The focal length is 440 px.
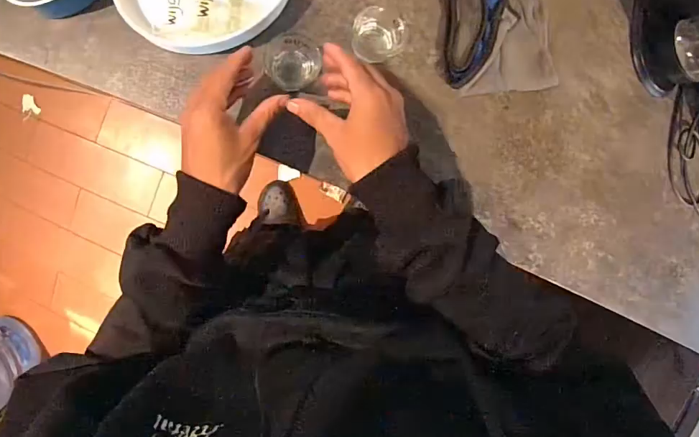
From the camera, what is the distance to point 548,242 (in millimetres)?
490

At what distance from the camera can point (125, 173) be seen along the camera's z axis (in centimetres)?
124.3

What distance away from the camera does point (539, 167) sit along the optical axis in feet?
1.566

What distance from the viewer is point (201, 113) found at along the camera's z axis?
32.6 centimetres

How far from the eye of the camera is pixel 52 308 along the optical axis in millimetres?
1192

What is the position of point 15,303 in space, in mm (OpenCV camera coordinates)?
(-1127, 298, 1166)

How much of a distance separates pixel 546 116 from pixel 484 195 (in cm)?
12.3

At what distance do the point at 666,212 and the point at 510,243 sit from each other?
273 mm

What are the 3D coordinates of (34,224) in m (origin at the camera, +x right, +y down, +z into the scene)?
(-0.968, 0.020, 1.111)

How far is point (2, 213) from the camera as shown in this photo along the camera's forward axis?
42.14 inches

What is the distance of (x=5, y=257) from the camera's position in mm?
1099

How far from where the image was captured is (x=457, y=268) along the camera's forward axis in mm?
333

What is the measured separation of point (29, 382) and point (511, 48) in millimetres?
553

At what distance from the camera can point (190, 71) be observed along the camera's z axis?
0.409 metres

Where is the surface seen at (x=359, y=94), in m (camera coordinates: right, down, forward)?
(0.009, -0.096, 0.335)
